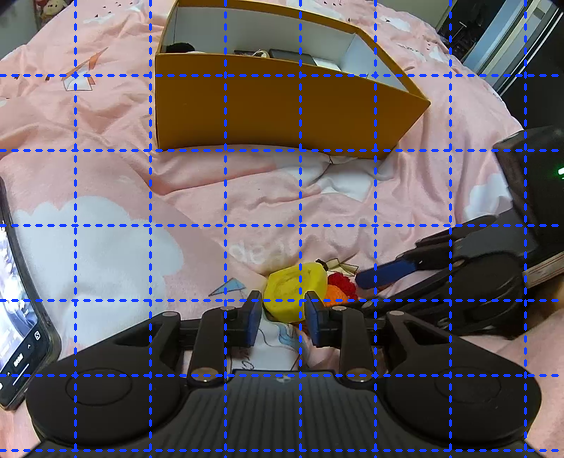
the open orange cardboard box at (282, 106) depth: 219 millimetres
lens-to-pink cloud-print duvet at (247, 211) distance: 229 millimetres
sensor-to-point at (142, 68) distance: 256 millimetres
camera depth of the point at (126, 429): 37 millimetres
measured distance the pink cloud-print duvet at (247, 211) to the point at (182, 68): 134 millimetres
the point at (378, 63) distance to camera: 289 millimetres
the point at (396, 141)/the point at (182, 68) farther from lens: the point at (396, 141)
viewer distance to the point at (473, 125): 256 millimetres
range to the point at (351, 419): 45 millimetres
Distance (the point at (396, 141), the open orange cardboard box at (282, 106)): 165 millimetres
